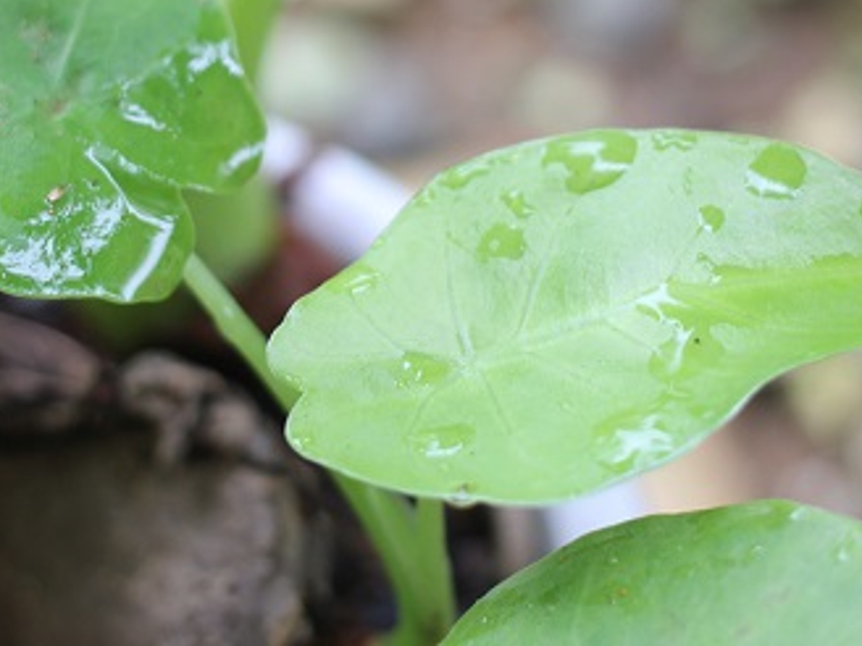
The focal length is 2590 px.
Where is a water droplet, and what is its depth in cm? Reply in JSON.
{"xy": [592, 158], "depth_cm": 31.9}
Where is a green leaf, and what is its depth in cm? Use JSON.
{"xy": [603, 311], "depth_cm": 31.1}
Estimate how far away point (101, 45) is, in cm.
33.0
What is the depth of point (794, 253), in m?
0.309
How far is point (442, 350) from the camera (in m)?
0.312
